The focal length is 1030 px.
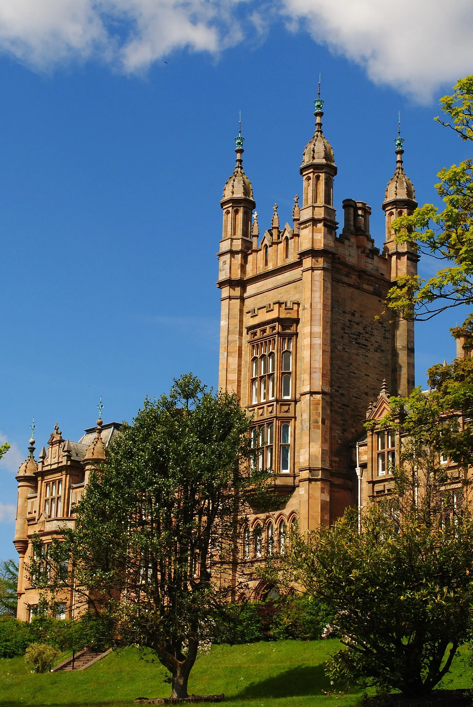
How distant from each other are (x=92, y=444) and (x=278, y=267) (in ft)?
64.8

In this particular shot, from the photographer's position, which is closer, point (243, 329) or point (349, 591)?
point (349, 591)

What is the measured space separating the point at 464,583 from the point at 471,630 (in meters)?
3.62

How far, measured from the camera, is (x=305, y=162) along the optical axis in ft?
183

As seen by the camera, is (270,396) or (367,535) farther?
(270,396)

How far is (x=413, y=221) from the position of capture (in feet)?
78.0

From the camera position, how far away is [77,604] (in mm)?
62032

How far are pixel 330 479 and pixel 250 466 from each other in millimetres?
4377

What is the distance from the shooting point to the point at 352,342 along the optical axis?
55.4m

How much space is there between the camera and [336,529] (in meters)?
31.0

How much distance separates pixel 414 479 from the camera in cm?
3643

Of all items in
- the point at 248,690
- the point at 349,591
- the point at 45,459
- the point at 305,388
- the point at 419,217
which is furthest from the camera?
the point at 45,459

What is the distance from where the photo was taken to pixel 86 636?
120 feet

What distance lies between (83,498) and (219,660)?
10.8 metres

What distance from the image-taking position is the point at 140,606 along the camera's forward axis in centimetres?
3518

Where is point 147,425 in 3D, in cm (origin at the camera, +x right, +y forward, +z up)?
(-335, 3847, -270)

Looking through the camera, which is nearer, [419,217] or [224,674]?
[419,217]

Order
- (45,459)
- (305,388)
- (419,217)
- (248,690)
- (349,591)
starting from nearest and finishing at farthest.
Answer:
(419,217), (349,591), (248,690), (305,388), (45,459)

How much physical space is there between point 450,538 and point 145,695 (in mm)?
16732

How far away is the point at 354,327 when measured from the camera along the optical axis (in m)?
55.8

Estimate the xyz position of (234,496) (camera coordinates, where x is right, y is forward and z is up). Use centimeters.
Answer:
(-6, 3851, -536)

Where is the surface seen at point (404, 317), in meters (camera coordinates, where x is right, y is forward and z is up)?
(3.99, 24.24, 0.84)

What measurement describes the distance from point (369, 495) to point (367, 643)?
71.7 feet
